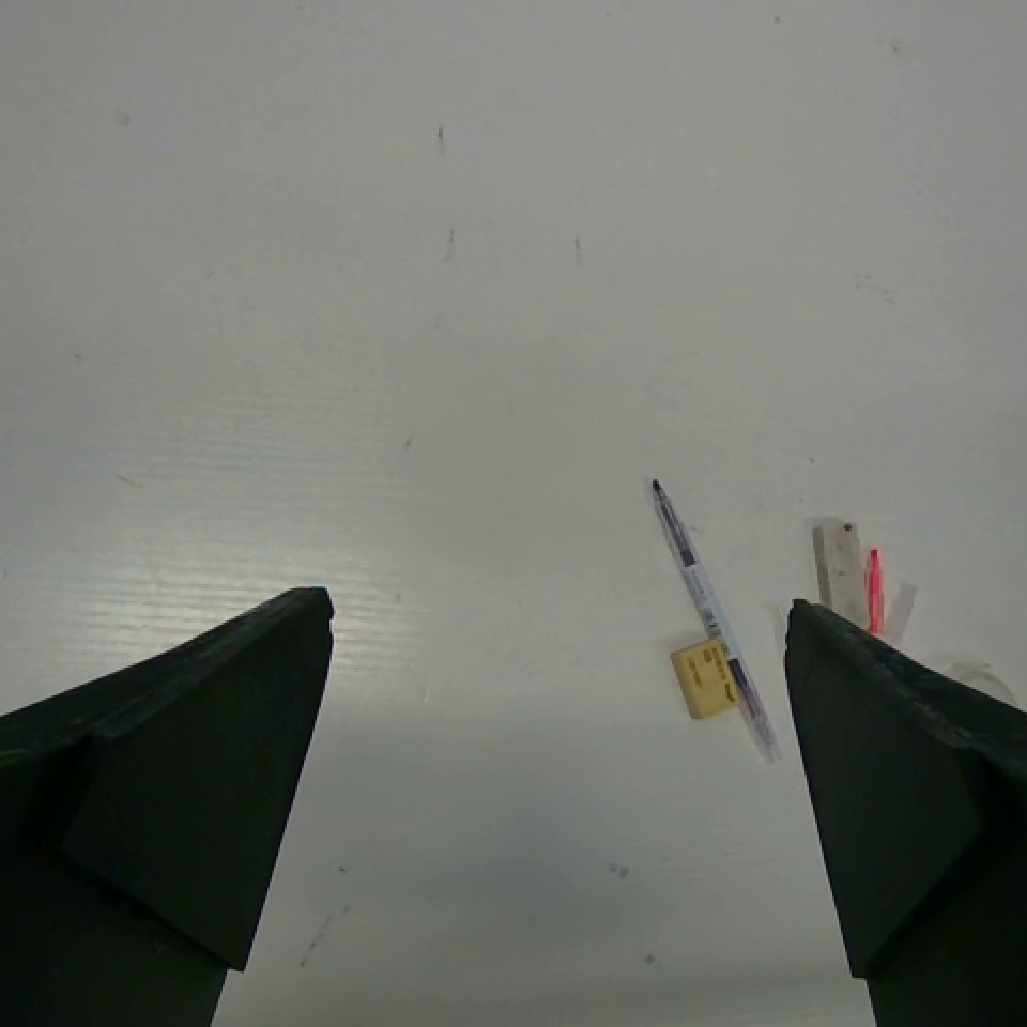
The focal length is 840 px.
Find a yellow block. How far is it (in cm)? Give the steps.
Pixel: (702, 668)
Edge pixels: (694, 647), (718, 714)
Apparent size = √((718 − 694)² + (714 − 647)²) = 71 px
Real size ≈ 3.2 cm
Depth = focal length × real size ÷ apparent size = 840 × 3.2 ÷ 71 = 37.9 cm
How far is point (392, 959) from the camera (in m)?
0.337
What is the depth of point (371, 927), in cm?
33.7
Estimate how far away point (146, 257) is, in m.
0.362
